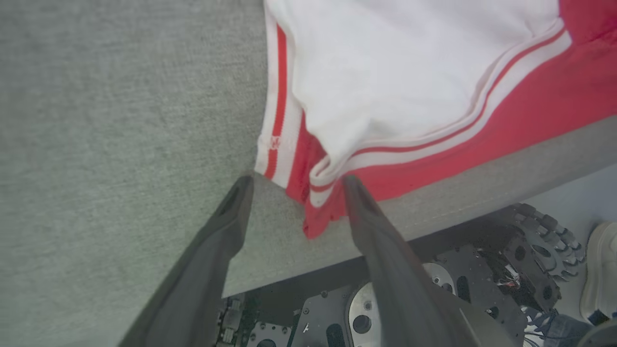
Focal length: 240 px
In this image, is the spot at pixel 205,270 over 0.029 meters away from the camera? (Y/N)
Y
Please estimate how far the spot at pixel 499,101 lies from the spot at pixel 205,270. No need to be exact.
Straight line: 16 centimeters.
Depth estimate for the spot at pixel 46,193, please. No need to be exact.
Depth: 9 centimeters.
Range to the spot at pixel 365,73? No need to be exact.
I'd estimate 11 centimeters.
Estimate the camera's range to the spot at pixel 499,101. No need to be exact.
Roughly 13 centimeters.
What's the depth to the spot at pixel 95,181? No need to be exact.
It's 9 centimeters away.
